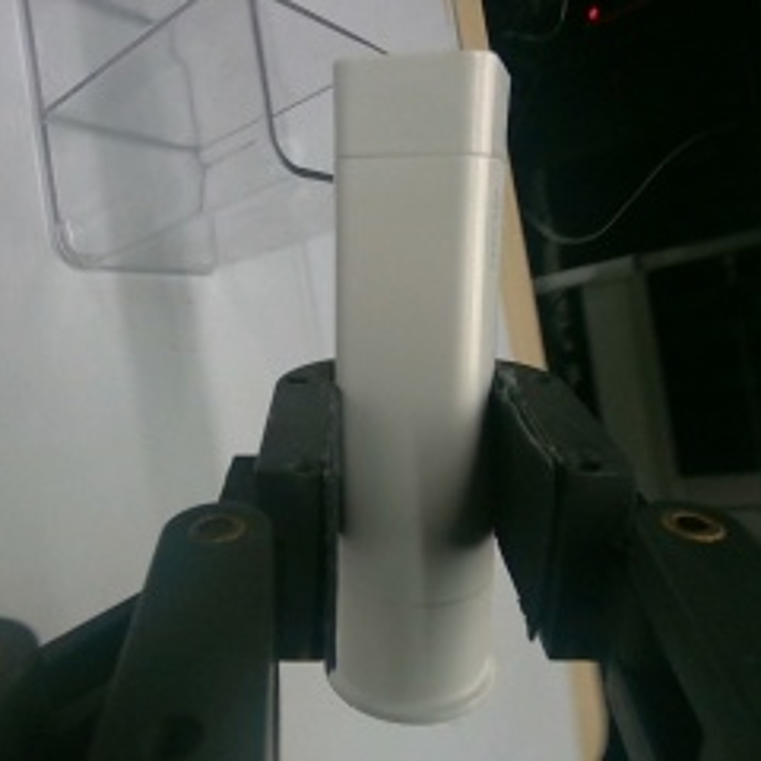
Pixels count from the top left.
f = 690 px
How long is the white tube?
79 mm
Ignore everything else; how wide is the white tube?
17 mm
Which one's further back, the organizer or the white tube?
the organizer
